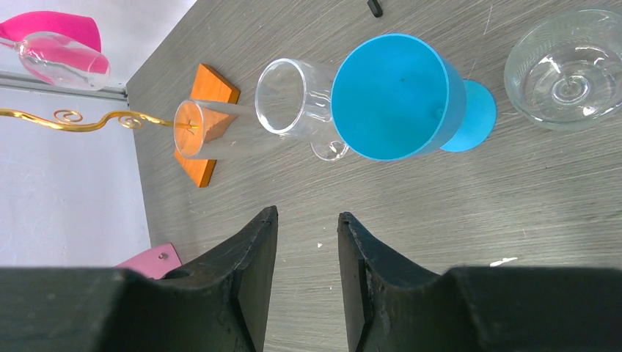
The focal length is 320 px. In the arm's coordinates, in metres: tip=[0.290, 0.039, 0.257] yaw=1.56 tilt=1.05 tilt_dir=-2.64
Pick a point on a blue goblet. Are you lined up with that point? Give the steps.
Blue goblet: pixel (408, 110)
Where the gripper would land if lowered straight down: (462, 188)
Offset right in the image ≈ -0.022 m
Offset up in the image ≈ 0.073 m
Image right, in the arm's axes = (cos(yaw), sin(yaw)) = (cos(1.56), sin(1.56)) = (0.011, 1.000)
Image up, in the arm's axes = (-sin(yaw), cos(yaw)) = (-1.000, 0.011)
Move = offset right × image right + offset up × image up = -0.022 × (0.011, 1.000) + 0.073 × (-1.000, 0.011) = (-0.073, -0.021) m
Goal = tip + move = (0.290, 0.039) + (-0.073, -0.021) = (0.217, 0.018) m
Distance to move = √((-0.073)² + (-0.021)²) = 0.076 m
Lined up (within 0.02 m)? 0.076 ≥ 0.02, so no
